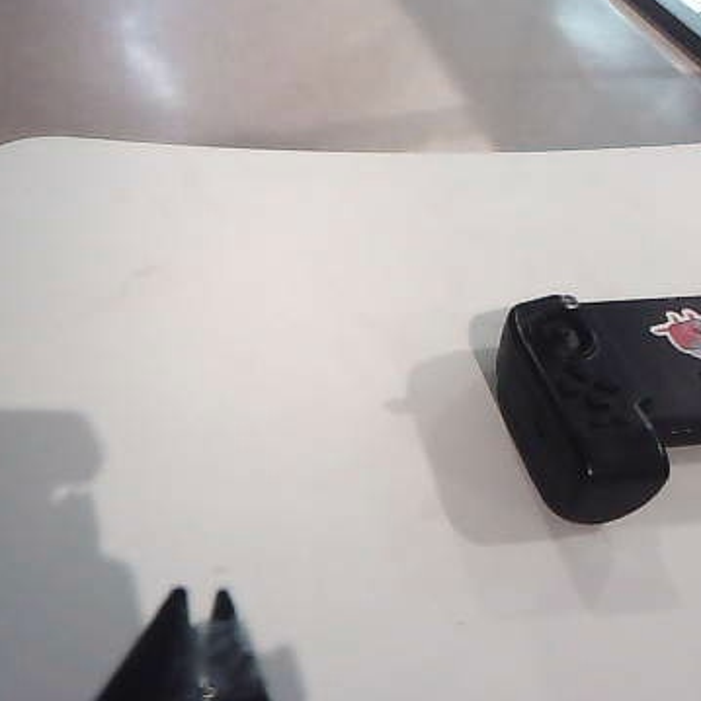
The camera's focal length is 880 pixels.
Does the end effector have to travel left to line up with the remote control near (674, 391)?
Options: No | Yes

No

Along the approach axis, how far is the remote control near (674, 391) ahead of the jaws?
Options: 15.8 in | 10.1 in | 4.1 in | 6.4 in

10.1 in

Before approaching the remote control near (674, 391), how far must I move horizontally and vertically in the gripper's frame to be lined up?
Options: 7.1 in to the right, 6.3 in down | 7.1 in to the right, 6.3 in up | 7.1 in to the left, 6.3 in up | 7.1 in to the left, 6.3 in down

7.1 in to the right, 6.3 in down

